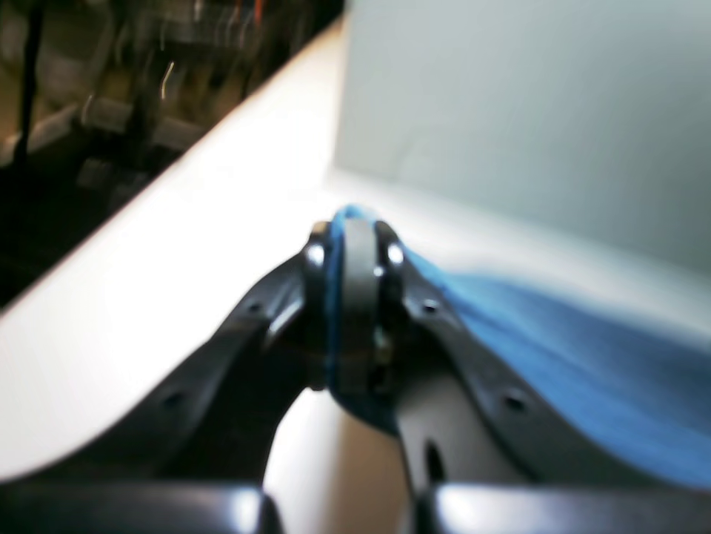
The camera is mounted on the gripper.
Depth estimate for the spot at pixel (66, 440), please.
The range from the camera to the spot at pixel (66, 440) is 311mm.
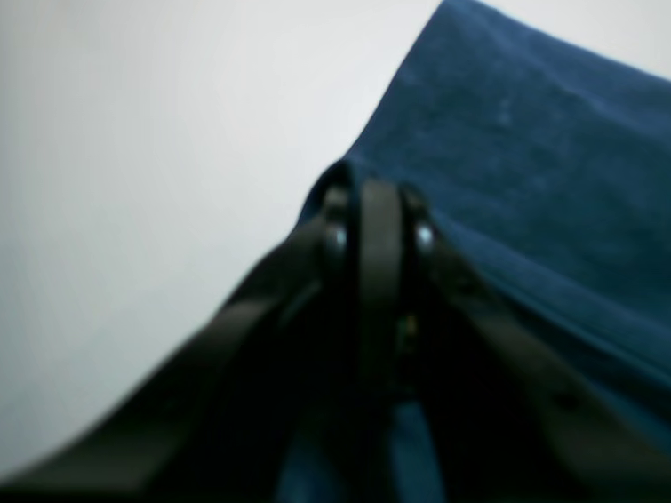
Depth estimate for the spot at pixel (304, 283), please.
The range from the camera to the spot at pixel (304, 283) is 90mm.
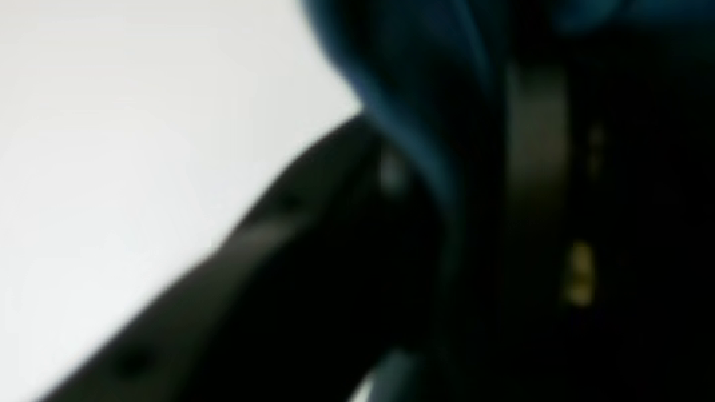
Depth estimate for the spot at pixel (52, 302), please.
The range from the camera to the spot at pixel (52, 302) is 136mm.
